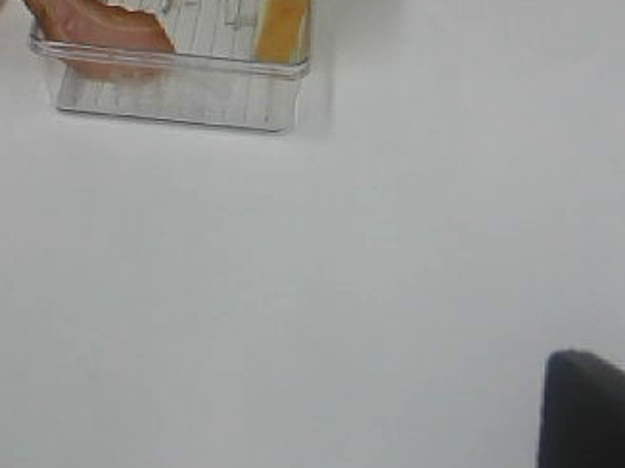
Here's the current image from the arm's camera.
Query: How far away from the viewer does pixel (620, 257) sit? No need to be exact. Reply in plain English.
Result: The camera is 45 centimetres from pixel (620, 257).
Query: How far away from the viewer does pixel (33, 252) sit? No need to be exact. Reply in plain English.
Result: The camera is 42 centimetres from pixel (33, 252).
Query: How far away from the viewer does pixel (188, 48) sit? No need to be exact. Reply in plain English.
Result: The camera is 51 centimetres from pixel (188, 48).
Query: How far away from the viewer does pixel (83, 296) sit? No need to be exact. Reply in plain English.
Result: The camera is 41 centimetres from pixel (83, 296).
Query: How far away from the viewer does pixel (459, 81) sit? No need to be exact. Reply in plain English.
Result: The camera is 51 centimetres from pixel (459, 81).
